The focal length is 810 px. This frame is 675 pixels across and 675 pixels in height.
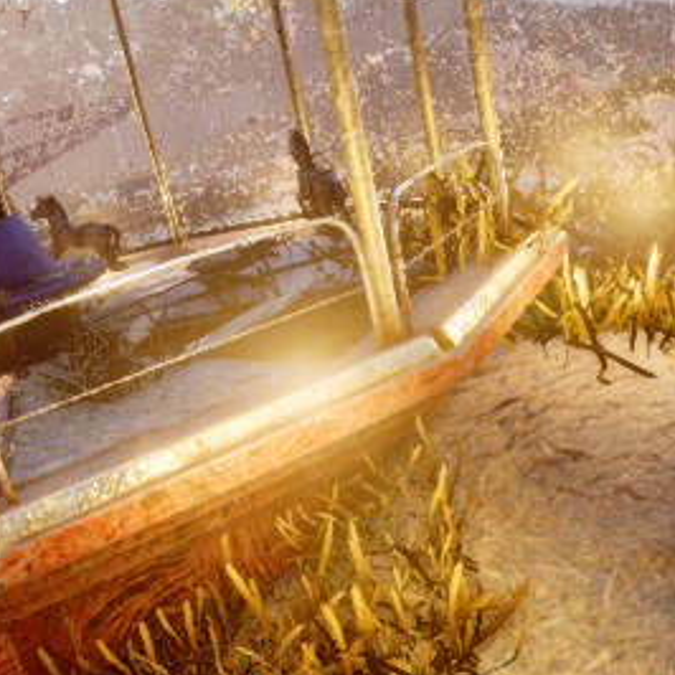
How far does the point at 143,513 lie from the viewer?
2.78 metres

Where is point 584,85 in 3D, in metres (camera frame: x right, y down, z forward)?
(11.76, -12.06, 43.47)

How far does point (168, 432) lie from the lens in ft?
10.9

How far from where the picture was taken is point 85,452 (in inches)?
136

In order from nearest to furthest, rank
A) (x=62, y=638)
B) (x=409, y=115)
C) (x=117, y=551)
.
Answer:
(x=117, y=551) → (x=62, y=638) → (x=409, y=115)

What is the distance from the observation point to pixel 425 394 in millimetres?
3453

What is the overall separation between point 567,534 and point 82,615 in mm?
1993

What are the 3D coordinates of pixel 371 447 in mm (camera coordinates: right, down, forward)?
(135, 521, 3702)

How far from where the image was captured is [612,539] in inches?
128

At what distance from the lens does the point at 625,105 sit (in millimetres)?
25807

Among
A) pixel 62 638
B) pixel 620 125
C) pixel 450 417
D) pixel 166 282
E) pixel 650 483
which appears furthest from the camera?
pixel 620 125

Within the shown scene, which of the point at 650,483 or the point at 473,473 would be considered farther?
the point at 473,473

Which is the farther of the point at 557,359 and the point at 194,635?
the point at 557,359

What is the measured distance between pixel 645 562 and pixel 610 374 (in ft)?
3.86

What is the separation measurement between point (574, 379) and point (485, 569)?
1225mm

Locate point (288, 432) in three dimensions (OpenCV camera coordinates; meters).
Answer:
(-0.20, 0.38, 3.09)

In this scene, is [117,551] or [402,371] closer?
[117,551]

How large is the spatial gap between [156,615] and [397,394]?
137 centimetres

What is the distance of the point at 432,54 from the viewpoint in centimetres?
4873

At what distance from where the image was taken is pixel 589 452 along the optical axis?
3617mm

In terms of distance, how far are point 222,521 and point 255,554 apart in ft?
1.22

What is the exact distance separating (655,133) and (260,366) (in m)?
17.4

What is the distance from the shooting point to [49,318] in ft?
19.2
